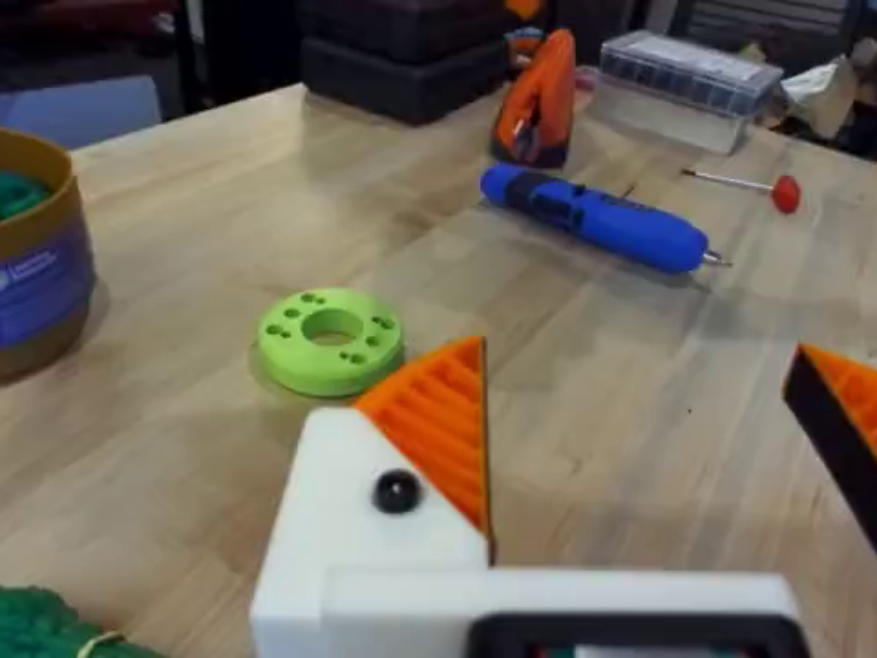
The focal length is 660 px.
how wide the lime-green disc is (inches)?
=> 3.4 inches
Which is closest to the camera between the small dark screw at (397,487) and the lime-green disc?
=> the small dark screw
